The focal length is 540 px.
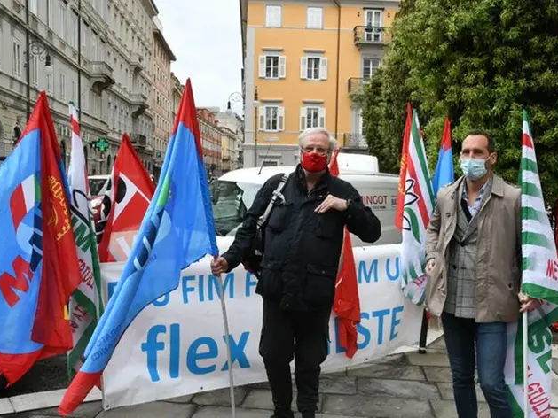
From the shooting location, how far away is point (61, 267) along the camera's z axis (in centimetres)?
350

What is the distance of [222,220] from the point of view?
7010 millimetres

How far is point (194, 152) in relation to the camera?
3.50 metres

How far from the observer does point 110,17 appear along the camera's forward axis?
47.5 meters

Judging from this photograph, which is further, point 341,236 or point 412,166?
point 412,166

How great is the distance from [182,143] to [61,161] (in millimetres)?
857

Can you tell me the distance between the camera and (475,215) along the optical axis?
3.11 m

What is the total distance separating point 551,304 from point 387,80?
14152mm

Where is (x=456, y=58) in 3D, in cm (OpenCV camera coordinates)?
(206, -174, 619)

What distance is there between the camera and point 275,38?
4020cm

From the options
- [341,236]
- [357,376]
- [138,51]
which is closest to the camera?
[341,236]

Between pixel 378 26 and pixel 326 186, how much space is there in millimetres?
41669

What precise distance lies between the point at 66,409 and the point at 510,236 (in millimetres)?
2632

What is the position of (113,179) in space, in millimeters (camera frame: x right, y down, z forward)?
(-1386, -248, 4517)

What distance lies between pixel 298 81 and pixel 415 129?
36.7 m

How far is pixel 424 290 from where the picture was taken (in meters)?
5.02

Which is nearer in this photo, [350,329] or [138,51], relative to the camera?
[350,329]

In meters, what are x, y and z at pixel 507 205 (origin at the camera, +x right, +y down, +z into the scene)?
(1.34, -0.02, 3.12)

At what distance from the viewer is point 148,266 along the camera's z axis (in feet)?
10.5

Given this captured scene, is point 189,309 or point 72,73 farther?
point 72,73

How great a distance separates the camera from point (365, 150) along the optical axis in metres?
40.5

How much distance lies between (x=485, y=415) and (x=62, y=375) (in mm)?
3670

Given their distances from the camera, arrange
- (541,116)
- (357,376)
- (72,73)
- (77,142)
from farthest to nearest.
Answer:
(72,73)
(541,116)
(357,376)
(77,142)
